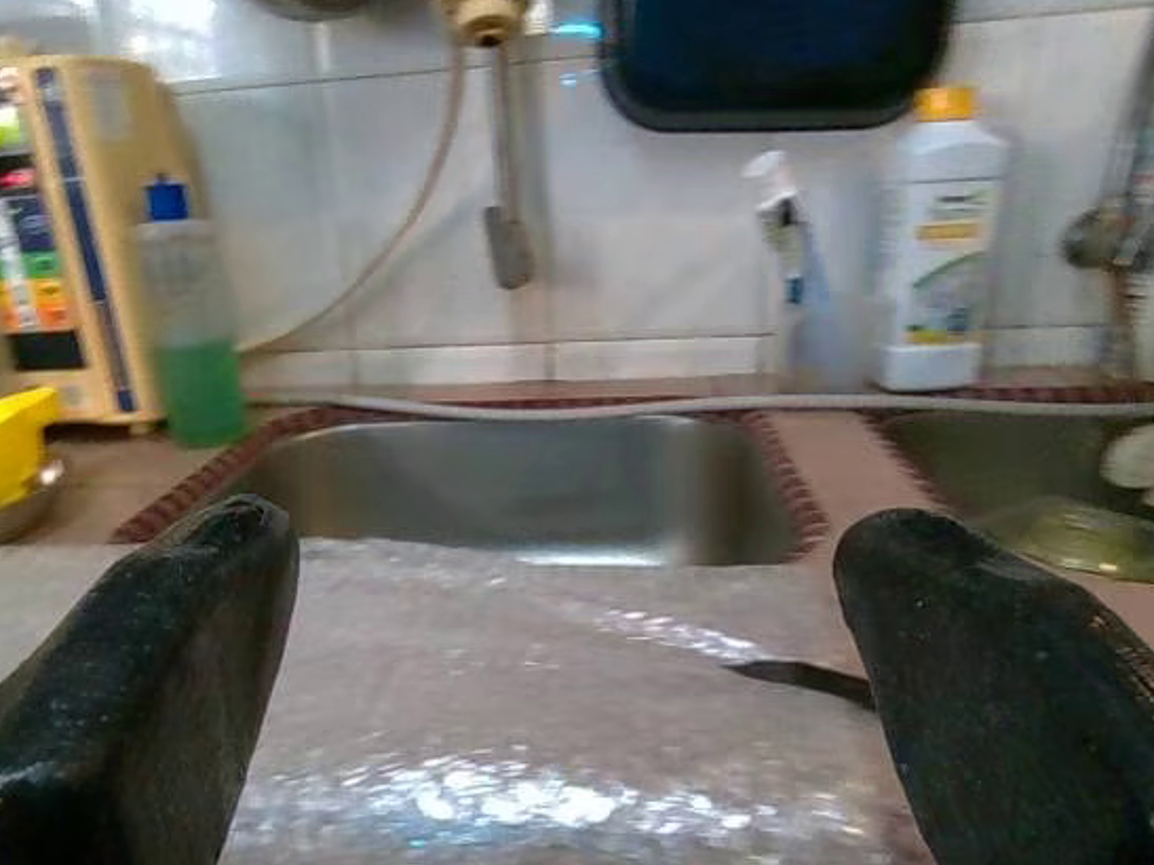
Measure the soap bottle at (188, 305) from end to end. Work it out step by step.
Actual size ≈ 19.6 cm
Edge pixels: (171, 183), (209, 446)
Size in pixels = √((209 - 171)² + (446 - 183)²) = 266 px
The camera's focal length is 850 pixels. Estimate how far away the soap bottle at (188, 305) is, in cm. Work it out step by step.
Distance = focal length × actual size / size in pixels = 850 × 19.6 / 266 = 62.6 cm
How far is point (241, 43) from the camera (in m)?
0.727
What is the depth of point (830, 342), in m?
0.637
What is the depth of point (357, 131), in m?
0.736
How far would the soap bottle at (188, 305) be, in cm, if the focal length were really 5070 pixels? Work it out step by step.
Distance = focal length × actual size / size in pixels = 5070 × 19.6 / 266 = 373.6 cm
